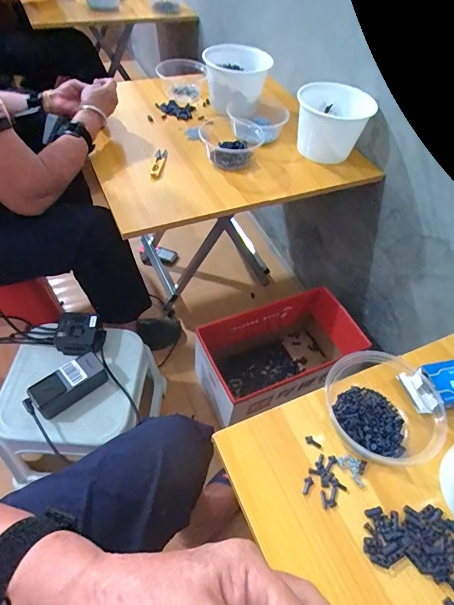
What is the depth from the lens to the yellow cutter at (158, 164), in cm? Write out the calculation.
Edge pixels: (163, 149), (153, 179)
True size across the line of sight: about 6.9 cm
Size in pixels = sqrt((163 - 153)^2 + (179 - 149)^2) = 32 px
Focal length: about 380 px
Distance from the camera = focal length * true size / size in pixels = 380 * 6.9 / 32 = 81.9 cm
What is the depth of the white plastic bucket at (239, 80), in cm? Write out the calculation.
Edge pixels: (203, 61), (273, 61)
True size across the line of sight: about 17.1 cm
Size in pixels = 273 - 203 = 70 px
Distance from the camera = focal length * true size / size in pixels = 380 * 17.1 / 70 = 92.8 cm
